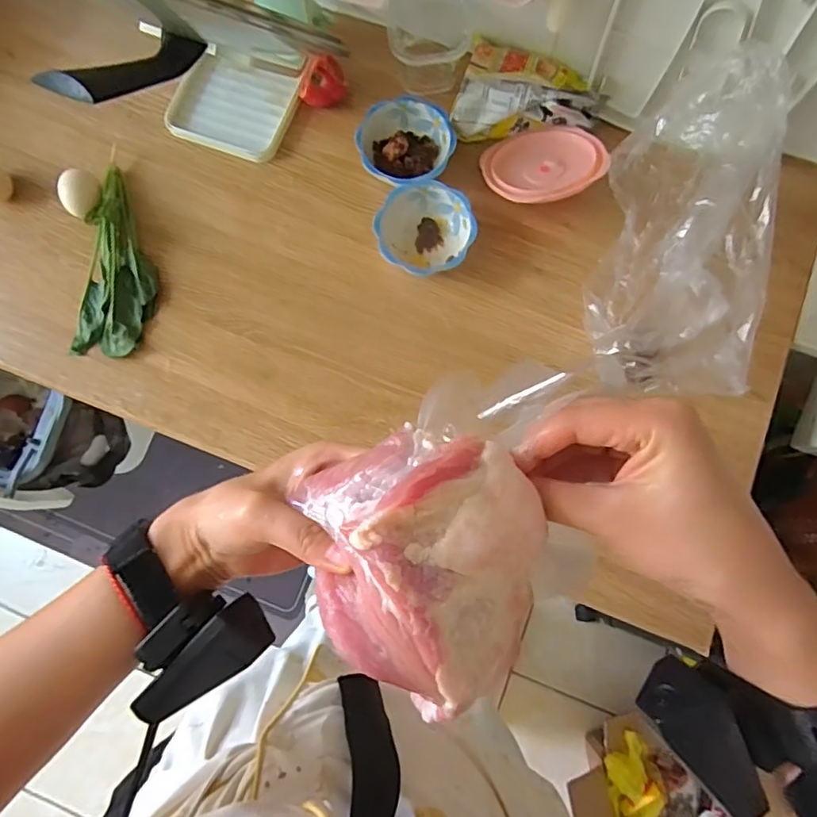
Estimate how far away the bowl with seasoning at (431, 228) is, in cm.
60.6
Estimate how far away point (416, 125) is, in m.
0.608
